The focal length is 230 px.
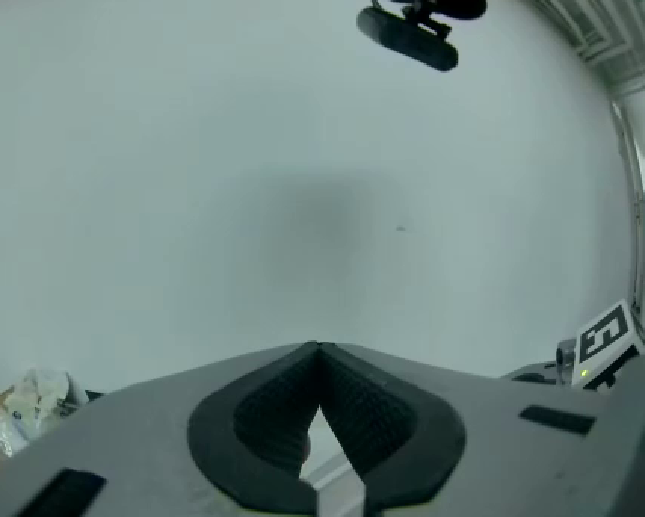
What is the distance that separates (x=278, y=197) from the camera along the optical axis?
387mm

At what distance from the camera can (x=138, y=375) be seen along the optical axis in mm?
351

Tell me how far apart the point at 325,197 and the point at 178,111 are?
33.0 cm

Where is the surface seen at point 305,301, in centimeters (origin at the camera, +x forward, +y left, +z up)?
(41.2, 3.0, -7.9)

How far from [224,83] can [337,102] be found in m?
0.23

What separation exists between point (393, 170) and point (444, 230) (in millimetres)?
177

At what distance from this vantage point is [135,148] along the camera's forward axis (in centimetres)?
31.9

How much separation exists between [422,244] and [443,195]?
0.12 metres

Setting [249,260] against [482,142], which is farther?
[482,142]

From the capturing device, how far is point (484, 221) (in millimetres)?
499

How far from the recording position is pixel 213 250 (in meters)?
0.37

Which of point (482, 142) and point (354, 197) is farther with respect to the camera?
point (482, 142)

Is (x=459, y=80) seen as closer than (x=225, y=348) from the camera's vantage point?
No

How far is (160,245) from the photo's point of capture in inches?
13.69

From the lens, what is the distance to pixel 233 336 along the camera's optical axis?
38.8 centimetres

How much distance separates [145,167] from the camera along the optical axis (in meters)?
0.33

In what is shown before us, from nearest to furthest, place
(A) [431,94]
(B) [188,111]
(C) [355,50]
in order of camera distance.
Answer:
(B) [188,111] < (C) [355,50] < (A) [431,94]

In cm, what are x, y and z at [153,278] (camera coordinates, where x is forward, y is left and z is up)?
(34.9, 30.0, -4.2)

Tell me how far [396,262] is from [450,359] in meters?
0.30

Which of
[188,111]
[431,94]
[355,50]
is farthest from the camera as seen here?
[431,94]

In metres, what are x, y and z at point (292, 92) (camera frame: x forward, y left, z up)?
(0.376, 0.057, 0.323)

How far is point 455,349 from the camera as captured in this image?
19.88 inches

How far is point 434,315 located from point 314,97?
52.5 centimetres
